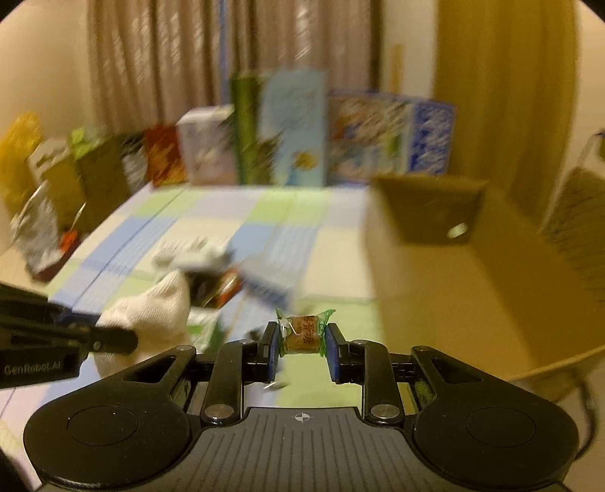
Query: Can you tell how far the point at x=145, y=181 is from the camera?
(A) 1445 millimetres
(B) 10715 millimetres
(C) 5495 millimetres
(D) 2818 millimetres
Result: (A)
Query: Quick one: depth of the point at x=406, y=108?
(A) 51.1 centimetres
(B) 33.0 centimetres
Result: (A)
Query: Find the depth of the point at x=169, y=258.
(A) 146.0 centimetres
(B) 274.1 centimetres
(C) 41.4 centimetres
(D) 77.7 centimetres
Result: (C)
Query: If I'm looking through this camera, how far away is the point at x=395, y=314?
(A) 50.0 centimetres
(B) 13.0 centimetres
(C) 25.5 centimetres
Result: (C)
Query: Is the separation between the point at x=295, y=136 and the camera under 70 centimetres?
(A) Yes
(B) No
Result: (A)
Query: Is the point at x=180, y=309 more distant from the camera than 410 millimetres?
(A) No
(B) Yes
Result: (A)
